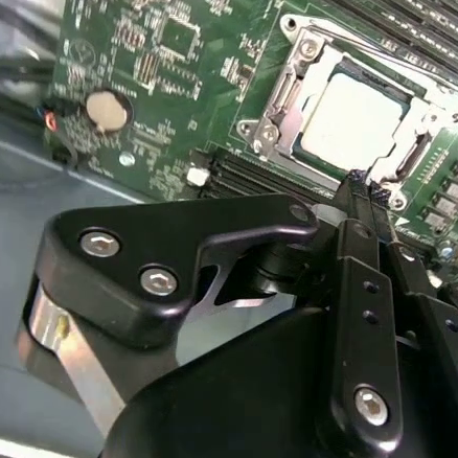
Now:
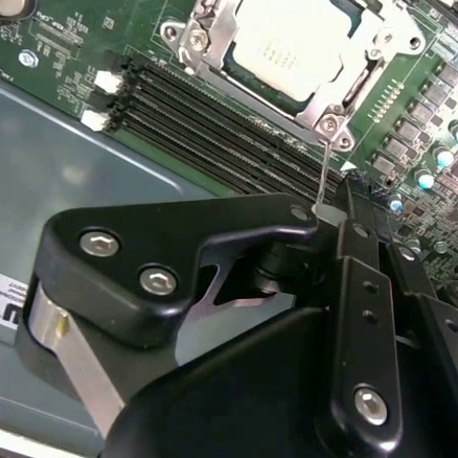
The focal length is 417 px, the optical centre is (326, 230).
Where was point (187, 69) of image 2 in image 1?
[261, 157]
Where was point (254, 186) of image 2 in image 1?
hidden
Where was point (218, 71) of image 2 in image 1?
[287, 156]
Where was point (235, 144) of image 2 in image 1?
hidden
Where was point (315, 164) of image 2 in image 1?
hidden
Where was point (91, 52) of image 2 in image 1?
[178, 149]
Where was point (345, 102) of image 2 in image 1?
[398, 171]
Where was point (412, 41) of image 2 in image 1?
[454, 116]
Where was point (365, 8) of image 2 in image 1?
[413, 96]
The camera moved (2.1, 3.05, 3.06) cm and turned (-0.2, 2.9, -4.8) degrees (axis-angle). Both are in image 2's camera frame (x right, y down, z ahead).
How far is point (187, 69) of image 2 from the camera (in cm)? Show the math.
Same point in image 1: (261, 157)
Lens distortion: small
Without the rotation = (261, 157) rotated by (0.2, -2.9, 4.8) degrees = (246, 149)
Parallax in y = 149 − 69 = 80 px
Pixels from centre = 149 − 230 = -81 px
Depth = (focal length × move down − pixels from centre × move ahead) ÷ parallax = (417 × 3.05 − (-81) × 3.06) ÷ 80 = (1271.85 − (-247.86)) ÷ 80 = 1519.71 ÷ 80 = 19.0 cm
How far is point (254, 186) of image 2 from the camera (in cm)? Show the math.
Same point in image 1: hidden, so can't triangulate
Depth by eye ≈ 22.2 cm
